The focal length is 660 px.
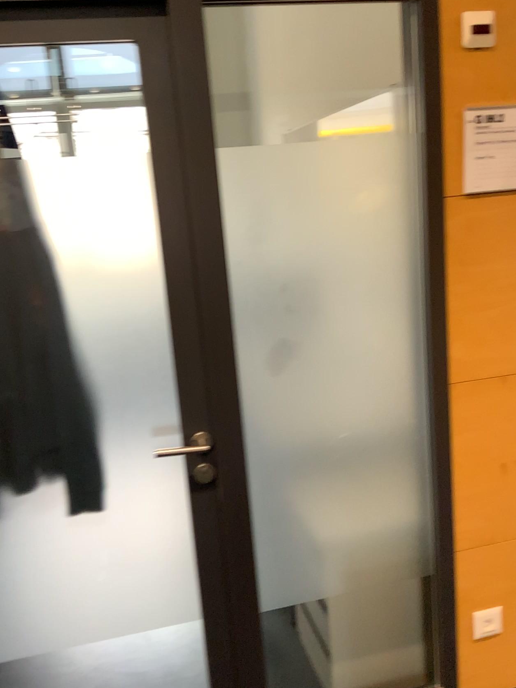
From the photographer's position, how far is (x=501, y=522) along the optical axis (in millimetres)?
1928

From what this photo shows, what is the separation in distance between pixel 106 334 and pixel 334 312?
0.58 m

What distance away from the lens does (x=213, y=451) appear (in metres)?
1.66

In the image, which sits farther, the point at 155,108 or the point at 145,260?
the point at 145,260

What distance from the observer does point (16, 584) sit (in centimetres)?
166

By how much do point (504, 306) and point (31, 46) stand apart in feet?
4.40

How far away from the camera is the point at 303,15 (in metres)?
3.55

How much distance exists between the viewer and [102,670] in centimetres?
240

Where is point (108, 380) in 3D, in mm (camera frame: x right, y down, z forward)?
(-365, 88, 1610)

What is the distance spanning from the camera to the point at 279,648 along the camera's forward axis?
7.79 ft

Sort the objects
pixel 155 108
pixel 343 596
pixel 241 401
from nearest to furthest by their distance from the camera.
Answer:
pixel 155 108 < pixel 241 401 < pixel 343 596

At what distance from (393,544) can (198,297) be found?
98cm

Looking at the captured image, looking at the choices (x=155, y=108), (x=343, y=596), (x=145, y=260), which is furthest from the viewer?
(x=343, y=596)

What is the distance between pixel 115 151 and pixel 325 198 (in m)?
0.52

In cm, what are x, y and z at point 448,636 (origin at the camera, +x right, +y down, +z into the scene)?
(56, 86, 196)

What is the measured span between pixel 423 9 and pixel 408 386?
0.95 meters

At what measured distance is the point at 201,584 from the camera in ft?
5.73

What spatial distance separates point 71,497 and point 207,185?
0.85 meters

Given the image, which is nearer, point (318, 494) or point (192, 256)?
point (192, 256)

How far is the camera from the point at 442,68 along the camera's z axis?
161 cm

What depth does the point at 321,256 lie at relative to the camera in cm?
166

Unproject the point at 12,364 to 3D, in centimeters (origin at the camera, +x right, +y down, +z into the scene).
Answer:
(-59, 5, 159)
